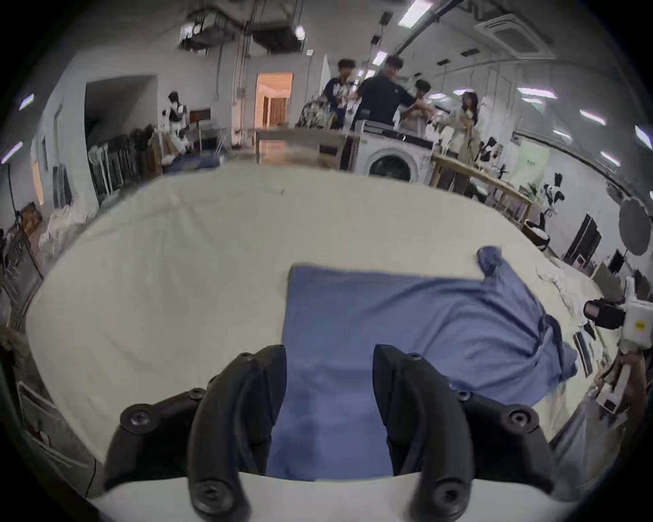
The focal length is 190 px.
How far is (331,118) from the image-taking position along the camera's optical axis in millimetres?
1317

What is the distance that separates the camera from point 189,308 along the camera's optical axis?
0.233 metres

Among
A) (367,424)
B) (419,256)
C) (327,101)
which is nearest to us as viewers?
(367,424)

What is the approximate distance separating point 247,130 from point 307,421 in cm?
169.6

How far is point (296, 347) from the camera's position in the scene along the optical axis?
0.226 meters

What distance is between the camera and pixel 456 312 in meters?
0.296

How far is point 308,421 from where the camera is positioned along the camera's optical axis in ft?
0.525

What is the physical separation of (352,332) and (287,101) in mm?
6686

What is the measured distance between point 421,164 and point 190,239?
1.578 metres

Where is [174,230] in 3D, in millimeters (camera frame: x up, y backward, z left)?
(70, -352, 350)

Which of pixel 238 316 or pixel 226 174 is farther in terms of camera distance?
pixel 226 174

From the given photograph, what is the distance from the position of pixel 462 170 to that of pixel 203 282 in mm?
1850

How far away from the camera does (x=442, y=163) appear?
4.199 feet

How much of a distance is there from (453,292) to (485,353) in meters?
0.138

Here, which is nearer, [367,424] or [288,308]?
[367,424]

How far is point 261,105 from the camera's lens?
456.1 centimetres

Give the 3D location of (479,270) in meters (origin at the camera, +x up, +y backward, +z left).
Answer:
(-0.022, -0.402, -0.397)

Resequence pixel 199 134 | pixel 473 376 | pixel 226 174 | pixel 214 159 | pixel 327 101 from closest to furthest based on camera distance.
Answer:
pixel 473 376 → pixel 226 174 → pixel 214 159 → pixel 327 101 → pixel 199 134

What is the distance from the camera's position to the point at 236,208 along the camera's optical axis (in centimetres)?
46.0

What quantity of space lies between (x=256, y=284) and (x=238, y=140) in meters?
6.170

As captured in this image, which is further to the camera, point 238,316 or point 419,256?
point 419,256

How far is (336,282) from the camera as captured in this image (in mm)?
317

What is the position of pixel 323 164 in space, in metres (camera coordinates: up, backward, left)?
(0.822, -1.519, 0.027)
